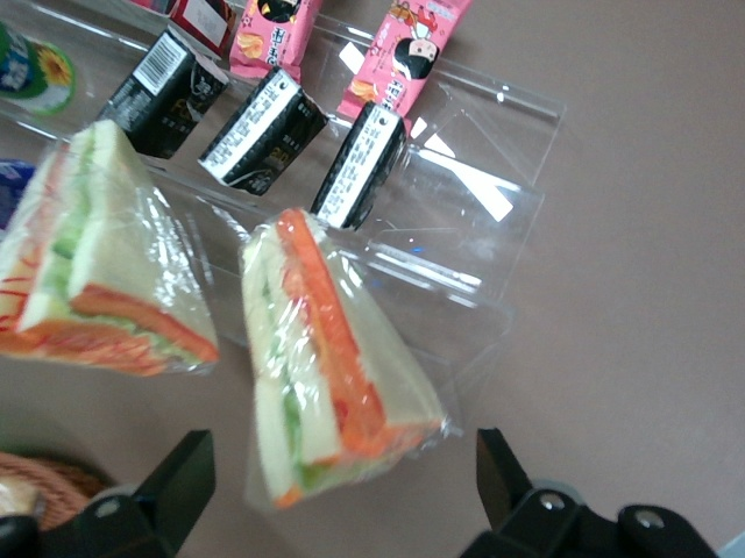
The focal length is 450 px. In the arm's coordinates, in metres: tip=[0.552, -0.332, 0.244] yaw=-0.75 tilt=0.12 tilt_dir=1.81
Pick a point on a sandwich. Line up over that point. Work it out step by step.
Sandwich: at (332, 367)
Spot straight below the gripper: (351, 428)
Offset right in the picture: about -0.009 m
Offset up in the picture: about 0.017 m
Picture right, in the arm's axes = (cos(yaw), sin(yaw)) = (cos(-0.75), sin(-0.75)) = (0.732, -0.682)
Picture up, in the arm's axes = (-sin(yaw), cos(yaw)) = (0.682, 0.732)
Move = offset right * picture right + offset up * picture up = -0.009 * (0.732, -0.682) + 0.017 * (0.682, 0.732) = (0.005, 0.019) m
Target = tip + move = (0.552, -0.332) + (0.005, 0.019) = (0.557, -0.313) m
Length of the move = sqrt(0.005^2 + 0.019^2) = 0.01965 m
Lined up before moving (within 0.02 m)? 0.01965 < 0.02, so yes
